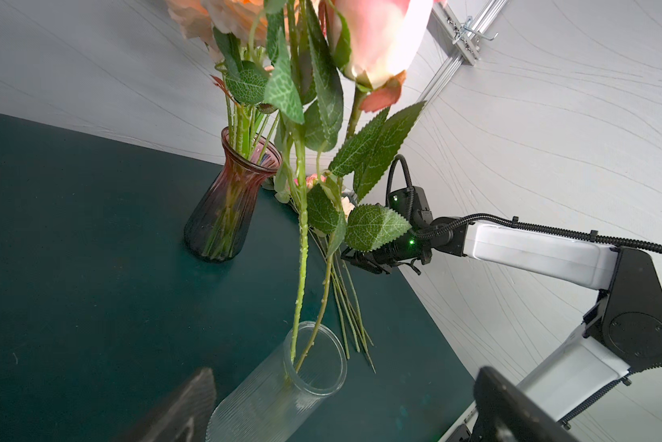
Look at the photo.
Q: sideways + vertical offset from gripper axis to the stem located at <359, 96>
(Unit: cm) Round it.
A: right: 1 cm, then up: 8 cm
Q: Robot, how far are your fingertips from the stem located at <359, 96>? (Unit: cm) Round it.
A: roughly 11 cm
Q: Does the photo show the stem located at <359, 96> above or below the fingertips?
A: above
